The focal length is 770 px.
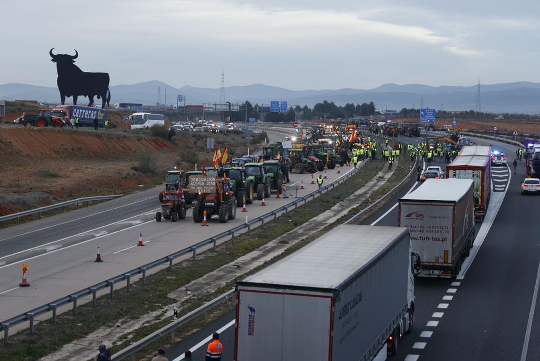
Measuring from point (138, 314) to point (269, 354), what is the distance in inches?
392

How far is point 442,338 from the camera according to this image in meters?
20.2

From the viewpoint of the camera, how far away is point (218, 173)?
44.0 meters

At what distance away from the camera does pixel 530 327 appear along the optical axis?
21.6m

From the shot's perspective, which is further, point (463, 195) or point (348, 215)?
point (348, 215)

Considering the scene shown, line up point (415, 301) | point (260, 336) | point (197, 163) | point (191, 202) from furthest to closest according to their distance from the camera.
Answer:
1. point (197, 163)
2. point (191, 202)
3. point (415, 301)
4. point (260, 336)

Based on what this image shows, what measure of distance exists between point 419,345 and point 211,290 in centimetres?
809

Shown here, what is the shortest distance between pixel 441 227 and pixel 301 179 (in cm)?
3655

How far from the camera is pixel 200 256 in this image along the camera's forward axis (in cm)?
3077

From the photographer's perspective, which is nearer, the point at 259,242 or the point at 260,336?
the point at 260,336

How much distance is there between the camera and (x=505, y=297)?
25440 mm

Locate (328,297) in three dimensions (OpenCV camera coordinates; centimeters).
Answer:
(95, 190, 1251)

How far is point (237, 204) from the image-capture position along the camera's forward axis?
46061 millimetres

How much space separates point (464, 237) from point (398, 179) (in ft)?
114

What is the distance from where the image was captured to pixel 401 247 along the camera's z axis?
18475 millimetres

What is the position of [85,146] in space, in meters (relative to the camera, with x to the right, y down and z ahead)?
(-17.23, -3.15, 71.47)

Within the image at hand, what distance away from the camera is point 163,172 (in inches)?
2524

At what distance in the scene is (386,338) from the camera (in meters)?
17.0

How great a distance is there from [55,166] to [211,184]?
25.9m

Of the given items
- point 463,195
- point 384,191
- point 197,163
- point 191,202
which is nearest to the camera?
point 463,195

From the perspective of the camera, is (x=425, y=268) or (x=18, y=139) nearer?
(x=425, y=268)

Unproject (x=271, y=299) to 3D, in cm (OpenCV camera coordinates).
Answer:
(3, 196, 1268)

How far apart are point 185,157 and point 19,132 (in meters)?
15.0
